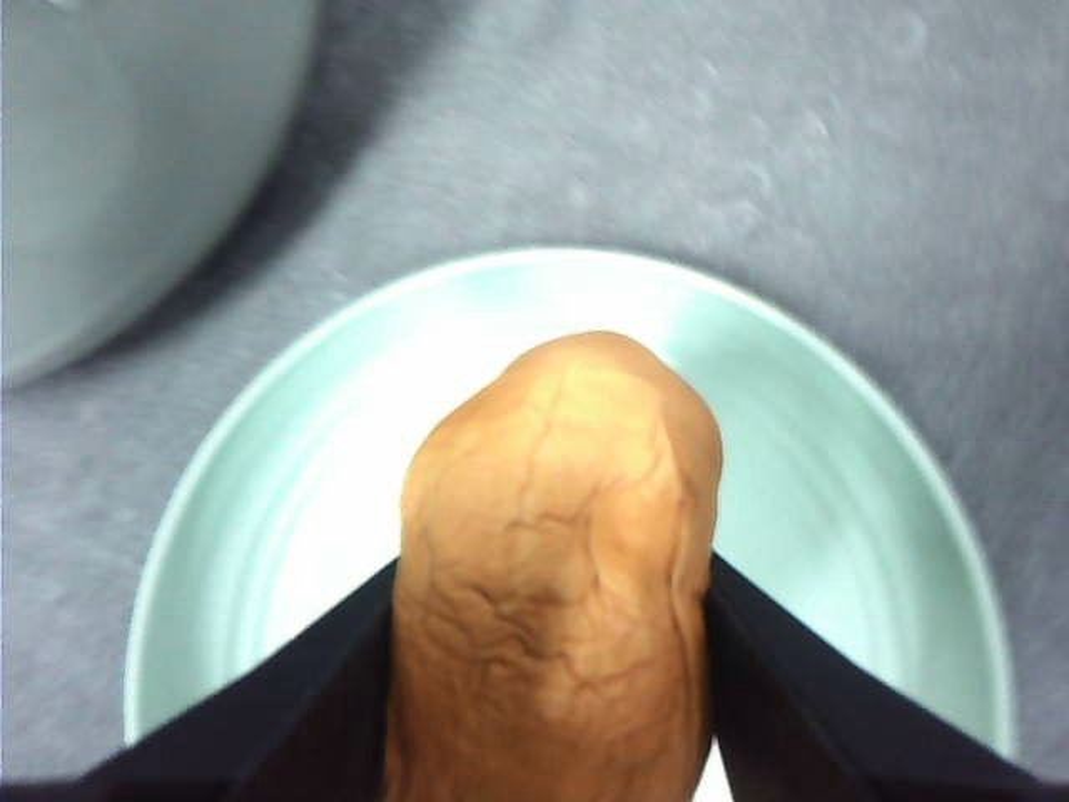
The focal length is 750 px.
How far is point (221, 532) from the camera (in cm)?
20.2
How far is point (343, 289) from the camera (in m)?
0.23
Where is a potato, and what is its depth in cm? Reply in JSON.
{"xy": [558, 500], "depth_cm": 10.1}
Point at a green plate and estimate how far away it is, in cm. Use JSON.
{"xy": [841, 513], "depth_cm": 18.6}
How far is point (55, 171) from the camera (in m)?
0.17
